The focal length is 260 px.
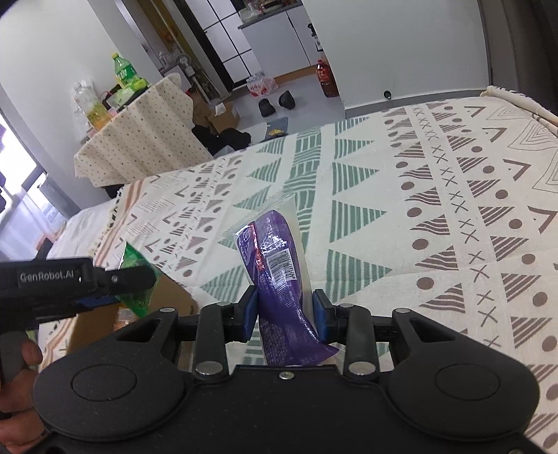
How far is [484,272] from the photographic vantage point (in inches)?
7.84

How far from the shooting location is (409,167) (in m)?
0.329

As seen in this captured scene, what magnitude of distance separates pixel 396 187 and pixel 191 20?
341.4 cm

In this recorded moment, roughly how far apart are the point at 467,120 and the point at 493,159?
0.371 feet

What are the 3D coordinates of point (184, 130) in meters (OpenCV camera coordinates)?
(-0.389, -0.377, 0.890)

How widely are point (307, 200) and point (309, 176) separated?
55mm

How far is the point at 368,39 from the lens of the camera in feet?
3.452

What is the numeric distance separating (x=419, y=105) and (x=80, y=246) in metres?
1.112

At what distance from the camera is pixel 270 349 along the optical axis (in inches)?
4.68

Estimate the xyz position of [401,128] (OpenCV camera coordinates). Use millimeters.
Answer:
(197, -173, 391)

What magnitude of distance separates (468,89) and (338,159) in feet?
4.395

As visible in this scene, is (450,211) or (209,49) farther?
(209,49)

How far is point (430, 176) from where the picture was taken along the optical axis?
0.306 m

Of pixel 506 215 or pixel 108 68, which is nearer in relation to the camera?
pixel 506 215

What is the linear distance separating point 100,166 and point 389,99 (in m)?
1.438

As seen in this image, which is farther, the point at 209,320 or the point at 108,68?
the point at 108,68

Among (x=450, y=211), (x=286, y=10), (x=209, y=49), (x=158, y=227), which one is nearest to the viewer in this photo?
(x=450, y=211)

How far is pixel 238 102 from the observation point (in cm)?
249.6

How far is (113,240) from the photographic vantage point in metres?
0.624

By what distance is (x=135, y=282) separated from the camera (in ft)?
0.447

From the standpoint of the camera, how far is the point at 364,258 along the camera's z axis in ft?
0.905

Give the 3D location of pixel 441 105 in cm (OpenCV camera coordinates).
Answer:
(29.0, -23.1, 38.3)

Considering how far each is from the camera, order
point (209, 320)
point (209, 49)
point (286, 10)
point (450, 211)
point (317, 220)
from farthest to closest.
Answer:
point (209, 49) → point (286, 10) → point (317, 220) → point (450, 211) → point (209, 320)
